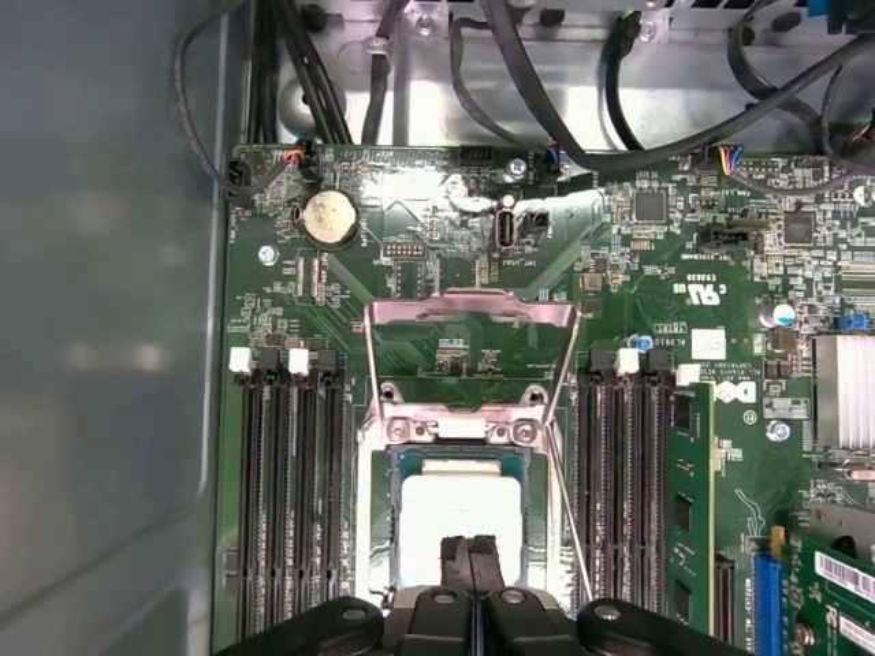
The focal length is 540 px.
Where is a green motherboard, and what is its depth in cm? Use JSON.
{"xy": [424, 356], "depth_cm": 20.6}
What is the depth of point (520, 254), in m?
0.209
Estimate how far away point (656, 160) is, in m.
0.204
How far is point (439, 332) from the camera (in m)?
0.207
